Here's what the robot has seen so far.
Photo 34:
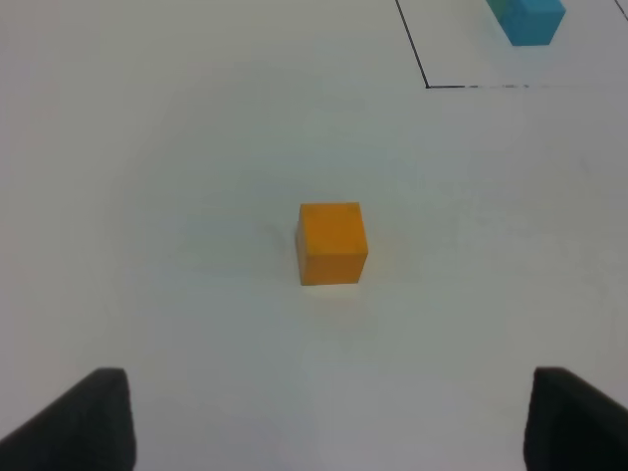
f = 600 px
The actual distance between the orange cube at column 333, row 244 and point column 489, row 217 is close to 0.14 meters.
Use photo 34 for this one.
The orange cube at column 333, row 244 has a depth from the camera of 0.36 meters.
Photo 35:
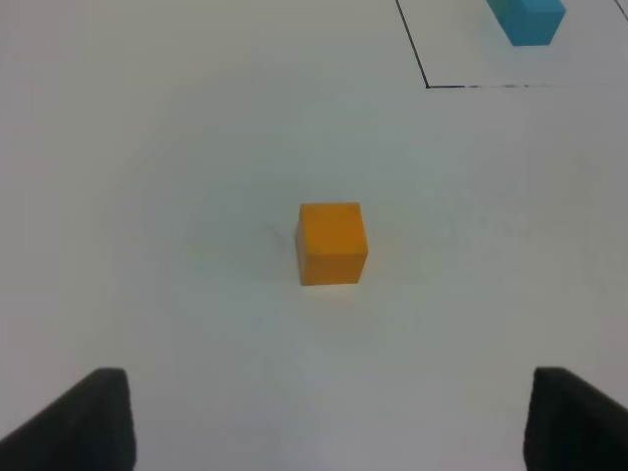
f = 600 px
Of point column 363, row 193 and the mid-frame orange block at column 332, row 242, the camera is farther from point column 363, row 193.
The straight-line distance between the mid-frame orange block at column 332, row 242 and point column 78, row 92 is 0.26 meters.
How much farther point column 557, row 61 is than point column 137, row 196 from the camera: 0.16 meters.
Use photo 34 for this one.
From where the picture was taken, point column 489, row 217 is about 0.44 meters away.
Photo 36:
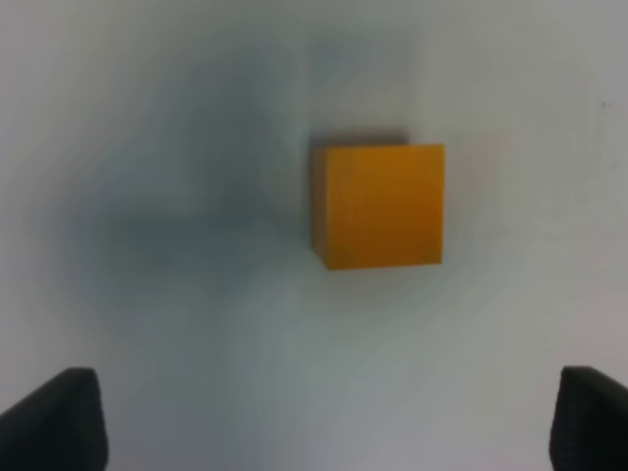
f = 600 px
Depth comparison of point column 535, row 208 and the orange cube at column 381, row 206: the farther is point column 535, row 208.
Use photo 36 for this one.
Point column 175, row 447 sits 0.27 meters from the camera.
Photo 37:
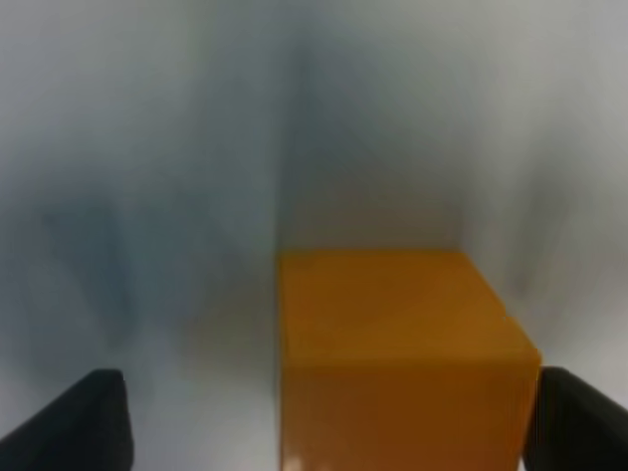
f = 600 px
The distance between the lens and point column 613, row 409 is 0.10 meters.
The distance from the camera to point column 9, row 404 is 0.17 meters.
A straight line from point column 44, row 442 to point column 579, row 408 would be 0.08 meters long.
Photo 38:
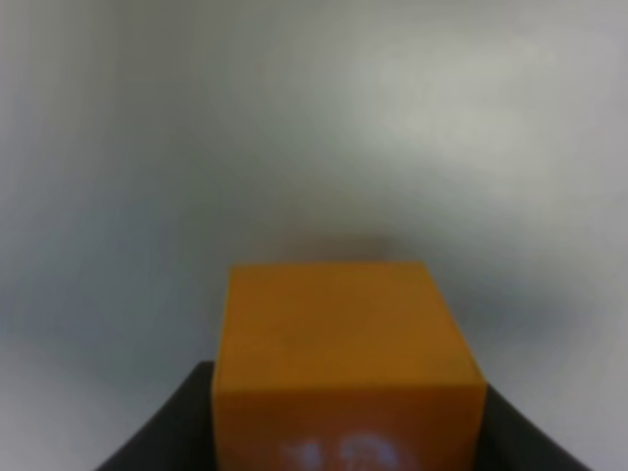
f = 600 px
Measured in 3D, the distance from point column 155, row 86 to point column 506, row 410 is 0.13 meters.
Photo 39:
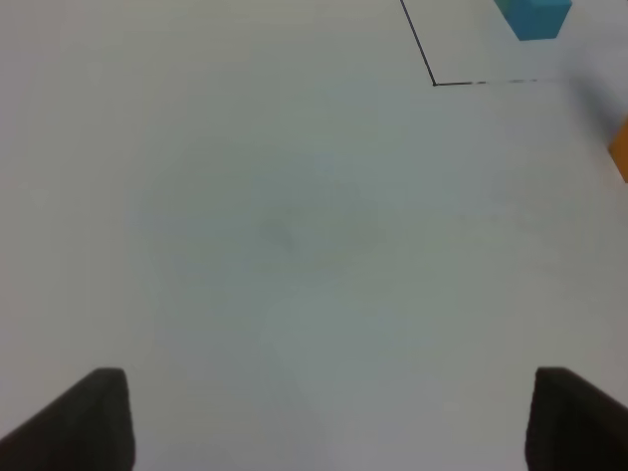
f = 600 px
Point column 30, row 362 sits 0.34 meters from the camera.
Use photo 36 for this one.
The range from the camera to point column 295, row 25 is 0.27 meters.
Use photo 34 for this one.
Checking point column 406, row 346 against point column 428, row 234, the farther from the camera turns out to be point column 428, row 234.
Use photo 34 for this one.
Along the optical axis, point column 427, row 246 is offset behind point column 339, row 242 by 0.06 meters.
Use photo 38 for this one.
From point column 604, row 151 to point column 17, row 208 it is 0.18 meters.
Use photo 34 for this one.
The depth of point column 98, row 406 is 0.10 meters.
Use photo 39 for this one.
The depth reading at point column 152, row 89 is 0.51 meters.
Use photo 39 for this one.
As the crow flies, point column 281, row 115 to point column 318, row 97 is 0.04 meters.
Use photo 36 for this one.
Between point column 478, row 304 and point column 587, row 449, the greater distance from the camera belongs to point column 478, row 304.
